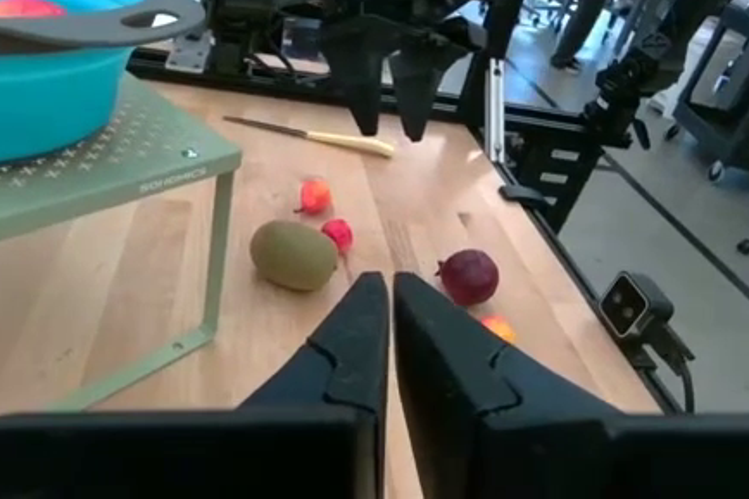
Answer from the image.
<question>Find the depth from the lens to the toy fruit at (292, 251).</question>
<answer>Its depth is about 444 mm.</answer>
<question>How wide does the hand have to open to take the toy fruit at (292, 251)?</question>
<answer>I'd say 68 mm.</answer>
